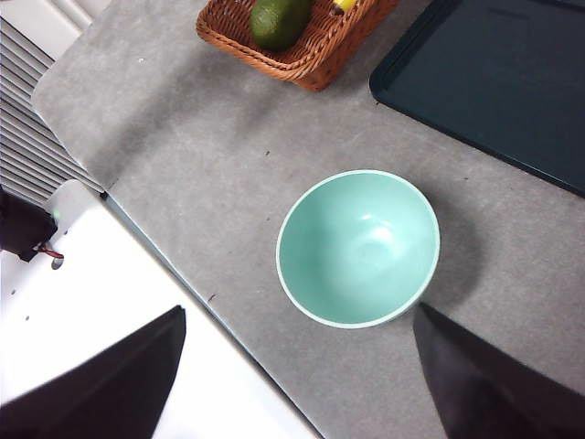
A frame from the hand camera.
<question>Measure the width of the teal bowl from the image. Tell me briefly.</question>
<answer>Maybe 11.8 cm.</answer>
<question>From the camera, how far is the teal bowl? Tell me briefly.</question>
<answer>Looks like 34.7 cm.</answer>
